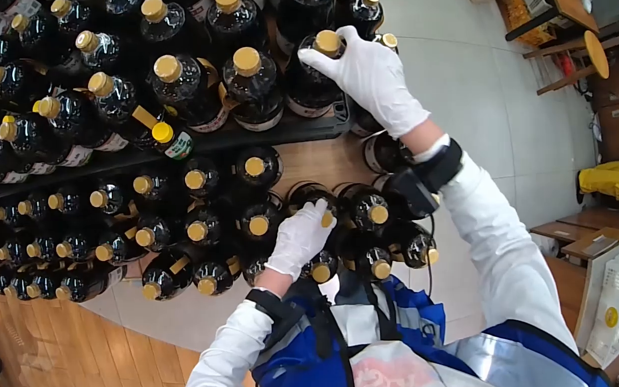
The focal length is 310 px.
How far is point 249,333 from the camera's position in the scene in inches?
15.82

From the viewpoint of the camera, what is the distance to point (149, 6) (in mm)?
346

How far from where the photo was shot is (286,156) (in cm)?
84.2

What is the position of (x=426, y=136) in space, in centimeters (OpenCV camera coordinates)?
(14.4, -6.9, 35.1)

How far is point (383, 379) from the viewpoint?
244mm

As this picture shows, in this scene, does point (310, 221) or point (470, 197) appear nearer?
point (470, 197)

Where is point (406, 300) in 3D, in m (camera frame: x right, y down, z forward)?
(0.176, 0.183, 0.500)

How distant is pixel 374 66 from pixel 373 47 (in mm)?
27

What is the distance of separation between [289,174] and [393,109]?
0.527 meters

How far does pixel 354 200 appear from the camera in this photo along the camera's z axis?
0.649m

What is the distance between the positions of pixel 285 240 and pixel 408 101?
0.303m

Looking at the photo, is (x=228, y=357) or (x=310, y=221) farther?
(x=310, y=221)

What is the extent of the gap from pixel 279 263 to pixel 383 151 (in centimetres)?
38.0

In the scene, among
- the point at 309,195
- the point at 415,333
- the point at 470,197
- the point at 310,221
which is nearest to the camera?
the point at 470,197

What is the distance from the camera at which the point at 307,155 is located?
33.04 inches

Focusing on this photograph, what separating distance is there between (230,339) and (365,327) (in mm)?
205

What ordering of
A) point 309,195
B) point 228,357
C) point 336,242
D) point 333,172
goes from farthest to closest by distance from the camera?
point 333,172 → point 336,242 → point 309,195 → point 228,357

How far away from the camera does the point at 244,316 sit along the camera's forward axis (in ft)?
1.388

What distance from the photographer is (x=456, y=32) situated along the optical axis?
71.97 inches

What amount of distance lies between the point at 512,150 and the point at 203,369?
2.195 metres

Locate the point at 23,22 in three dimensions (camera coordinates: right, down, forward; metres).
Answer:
(-0.513, -0.350, 0.320)

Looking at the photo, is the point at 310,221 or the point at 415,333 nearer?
the point at 415,333

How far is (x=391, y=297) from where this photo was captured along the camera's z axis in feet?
1.650
